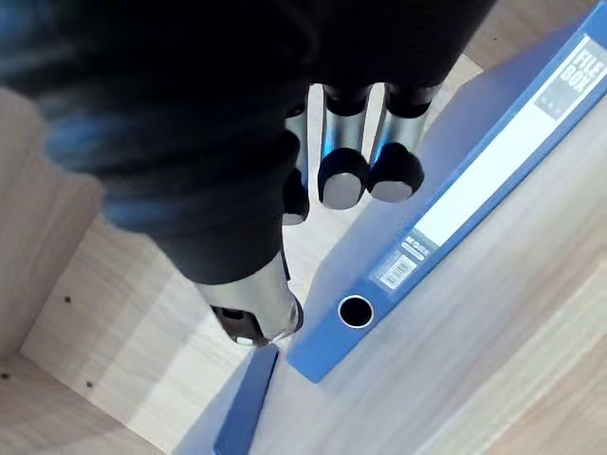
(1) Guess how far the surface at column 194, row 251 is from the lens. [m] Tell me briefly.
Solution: 0.065 m.
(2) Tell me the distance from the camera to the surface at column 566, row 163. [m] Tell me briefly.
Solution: It's about 0.158 m away.
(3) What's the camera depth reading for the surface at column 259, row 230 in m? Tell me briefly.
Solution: 0.069 m or so.
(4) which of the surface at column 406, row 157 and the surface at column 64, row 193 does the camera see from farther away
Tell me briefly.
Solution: It would be the surface at column 64, row 193.
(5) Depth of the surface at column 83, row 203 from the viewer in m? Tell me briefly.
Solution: About 0.391 m.
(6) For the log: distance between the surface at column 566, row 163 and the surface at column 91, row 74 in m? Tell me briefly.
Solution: About 0.217 m.
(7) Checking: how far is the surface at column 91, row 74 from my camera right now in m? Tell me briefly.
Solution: It's about 0.039 m away.
